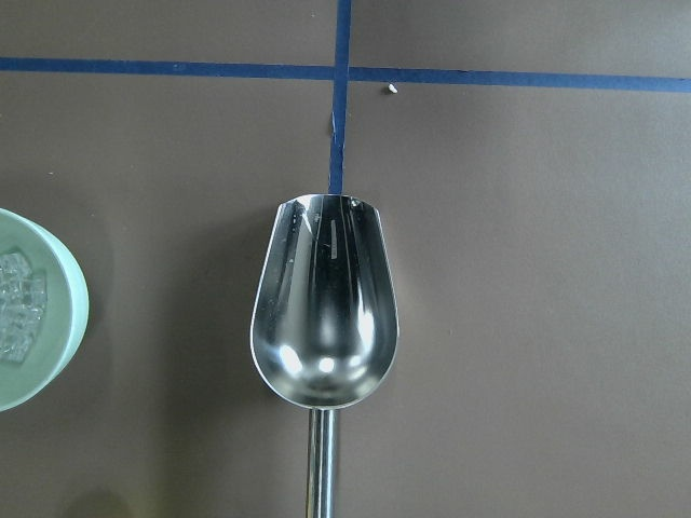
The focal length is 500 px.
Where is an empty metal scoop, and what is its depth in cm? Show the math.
Position in the image: (325, 323)
Endpoints: (251, 344), (390, 367)
Span in the image = sqrt((390 - 251)^2 + (367 - 344)^2) = 141 px
Actual span: about 9.4 cm
Distance = focal length * actual span / span in the image = 500 * 9.4 / 141 = 33.3 cm
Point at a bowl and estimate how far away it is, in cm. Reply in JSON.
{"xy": [32, 314], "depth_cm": 36.9}
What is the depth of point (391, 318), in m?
0.338
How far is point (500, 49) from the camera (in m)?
0.370
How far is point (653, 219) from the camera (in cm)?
36.7
